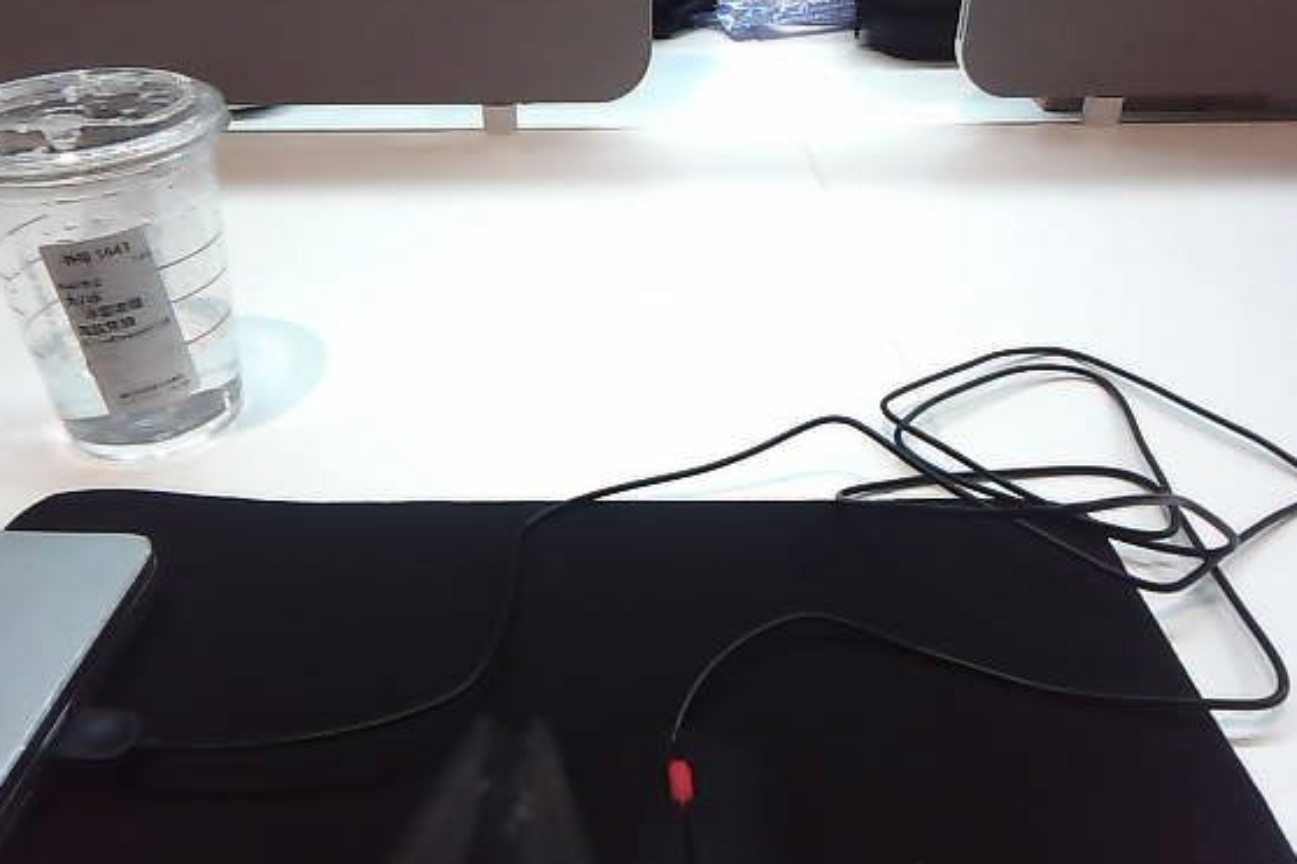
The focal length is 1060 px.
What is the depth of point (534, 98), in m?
0.693
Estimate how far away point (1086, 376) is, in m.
0.432
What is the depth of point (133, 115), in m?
0.350
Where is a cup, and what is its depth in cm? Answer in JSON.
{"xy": [80, 171], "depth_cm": 32.6}
